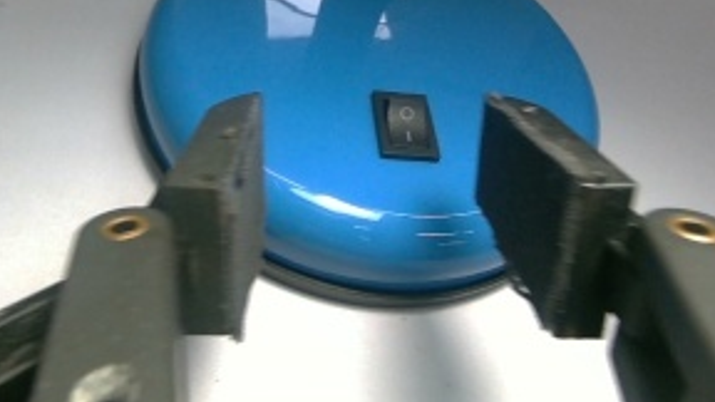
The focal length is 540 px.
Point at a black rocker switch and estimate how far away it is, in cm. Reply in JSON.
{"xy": [405, 127], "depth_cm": 13.8}
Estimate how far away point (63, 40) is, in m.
0.17
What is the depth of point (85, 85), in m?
0.16
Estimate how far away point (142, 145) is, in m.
0.15
